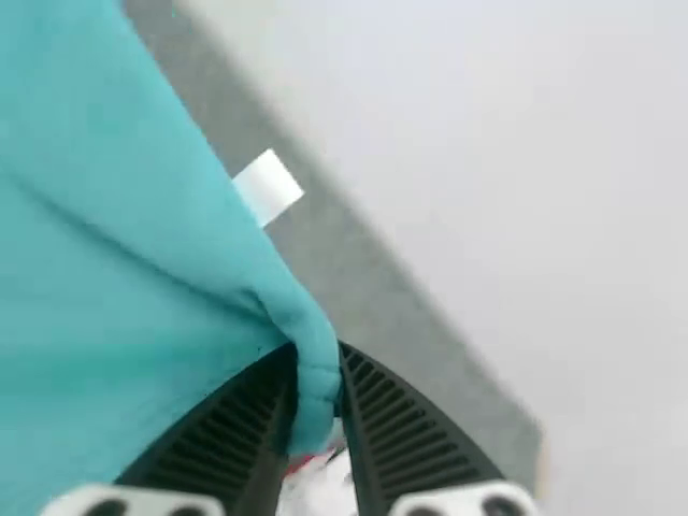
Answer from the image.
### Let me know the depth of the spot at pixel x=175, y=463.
Estimated at 8.2 centimetres.

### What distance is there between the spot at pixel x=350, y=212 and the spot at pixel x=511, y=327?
My estimate is 23.0 centimetres.

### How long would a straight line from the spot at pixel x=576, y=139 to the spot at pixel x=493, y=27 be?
Approximately 12.0 centimetres.

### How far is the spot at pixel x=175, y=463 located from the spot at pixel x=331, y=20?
Close to 46.8 centimetres.

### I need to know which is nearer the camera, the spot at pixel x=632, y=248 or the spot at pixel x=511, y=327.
the spot at pixel x=632, y=248

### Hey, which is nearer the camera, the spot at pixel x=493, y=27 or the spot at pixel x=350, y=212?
The spot at pixel x=493, y=27 is nearer.

